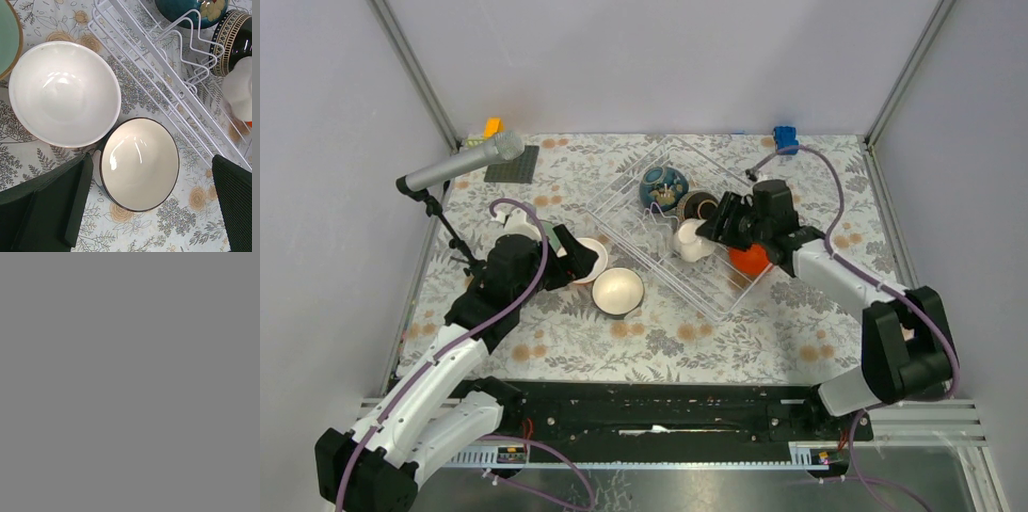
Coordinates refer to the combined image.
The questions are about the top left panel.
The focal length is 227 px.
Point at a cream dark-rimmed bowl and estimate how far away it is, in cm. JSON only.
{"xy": [140, 164], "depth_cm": 34.2}
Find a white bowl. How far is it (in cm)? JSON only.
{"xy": [64, 92], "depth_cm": 28.4}
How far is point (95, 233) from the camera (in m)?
0.297
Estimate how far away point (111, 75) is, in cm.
27.4
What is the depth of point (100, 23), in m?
0.333
